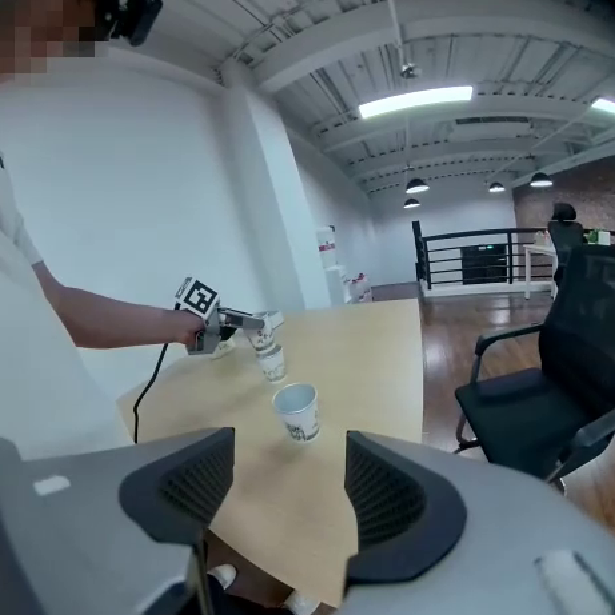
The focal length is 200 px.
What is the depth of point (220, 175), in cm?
112.1
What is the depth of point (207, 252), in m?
1.088
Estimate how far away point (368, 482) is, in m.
0.069
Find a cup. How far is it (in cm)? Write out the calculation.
Position in the image: (295, 403)
Edges: (293, 385), (298, 442)
Size in the image = √((298 - 293)² + (442 - 385)²) = 57 px
Physical size ≈ 10.0 cm
Depth = focal length · physical size / size in the image = 200 · 10.0 / 57 = 35.1 cm
